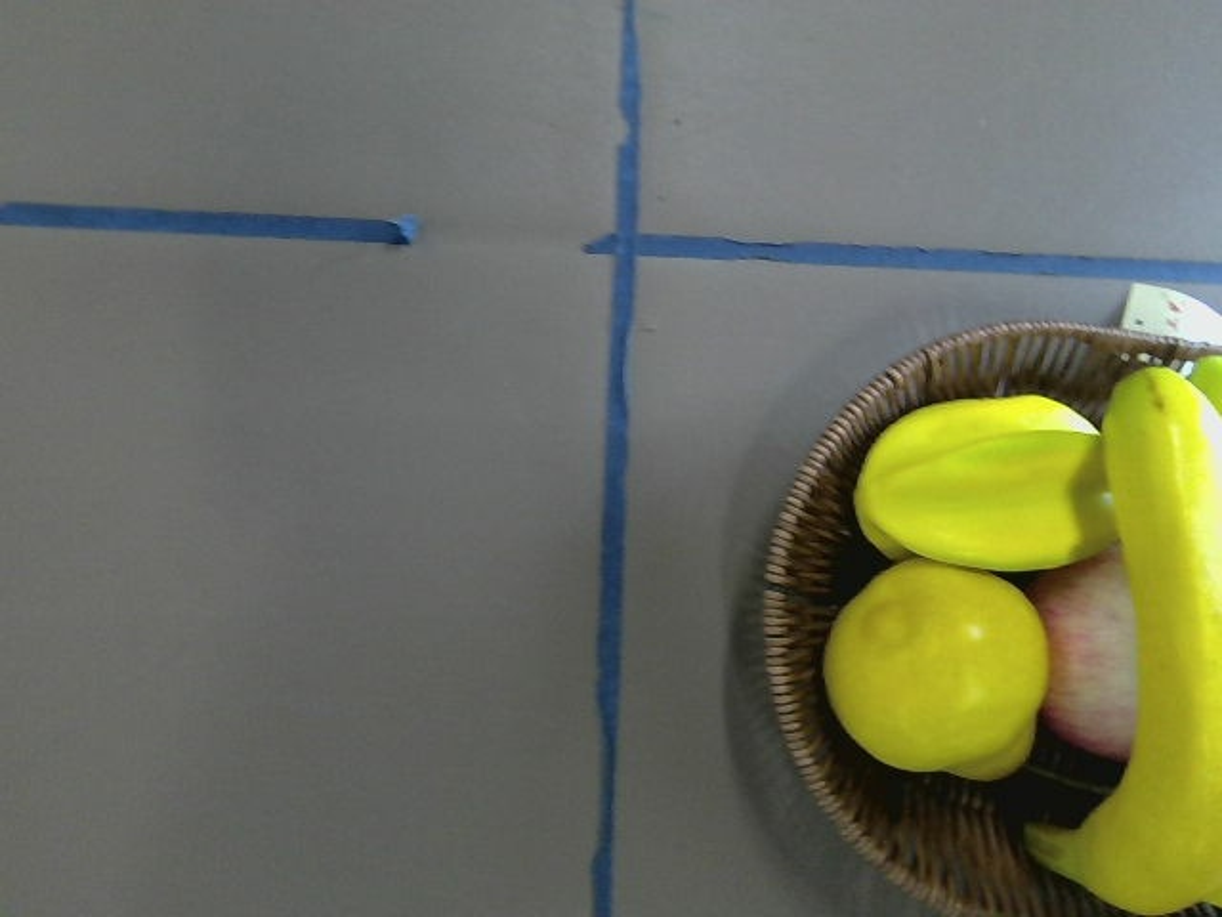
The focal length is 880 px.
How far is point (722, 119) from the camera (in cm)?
39.3
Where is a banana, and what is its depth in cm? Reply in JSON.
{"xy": [1142, 851], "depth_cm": 27.7}
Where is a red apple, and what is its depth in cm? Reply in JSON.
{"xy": [1083, 600], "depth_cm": 31.5}
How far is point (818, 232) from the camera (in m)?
0.390
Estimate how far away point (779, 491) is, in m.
0.376
